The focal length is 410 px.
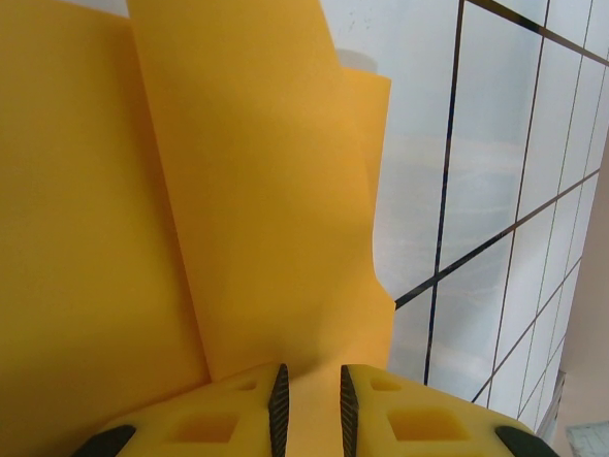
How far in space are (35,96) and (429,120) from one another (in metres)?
0.110

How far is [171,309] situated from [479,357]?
8.09 inches

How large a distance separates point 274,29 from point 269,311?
54 millimetres

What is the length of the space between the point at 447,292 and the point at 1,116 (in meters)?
0.160

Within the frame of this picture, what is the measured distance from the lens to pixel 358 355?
11.3 centimetres

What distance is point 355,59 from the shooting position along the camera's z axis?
0.098 m

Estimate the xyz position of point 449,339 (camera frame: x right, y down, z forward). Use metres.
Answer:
(0.066, 0.051, 0.184)

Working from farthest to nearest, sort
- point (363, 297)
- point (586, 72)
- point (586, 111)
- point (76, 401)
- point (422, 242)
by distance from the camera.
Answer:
point (586, 111) → point (586, 72) → point (422, 242) → point (363, 297) → point (76, 401)

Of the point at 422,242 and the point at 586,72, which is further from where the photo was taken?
the point at 586,72

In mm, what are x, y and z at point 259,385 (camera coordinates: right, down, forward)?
(-9, 30, 77)

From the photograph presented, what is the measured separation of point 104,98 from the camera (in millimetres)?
59

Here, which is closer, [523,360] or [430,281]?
[430,281]

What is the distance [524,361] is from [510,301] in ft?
0.355

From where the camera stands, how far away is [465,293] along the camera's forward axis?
188 millimetres

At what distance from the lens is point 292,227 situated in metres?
0.084

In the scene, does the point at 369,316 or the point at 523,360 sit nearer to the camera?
the point at 369,316

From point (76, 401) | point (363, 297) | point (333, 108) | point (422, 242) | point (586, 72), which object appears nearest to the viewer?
point (76, 401)

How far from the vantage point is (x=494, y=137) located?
178 mm

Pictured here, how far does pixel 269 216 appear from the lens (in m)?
0.079

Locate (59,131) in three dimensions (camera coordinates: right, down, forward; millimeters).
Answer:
(-33, -13, 55)

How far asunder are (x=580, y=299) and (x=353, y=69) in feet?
1.942

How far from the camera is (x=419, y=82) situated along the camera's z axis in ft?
0.399

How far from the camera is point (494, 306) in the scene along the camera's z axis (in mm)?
231
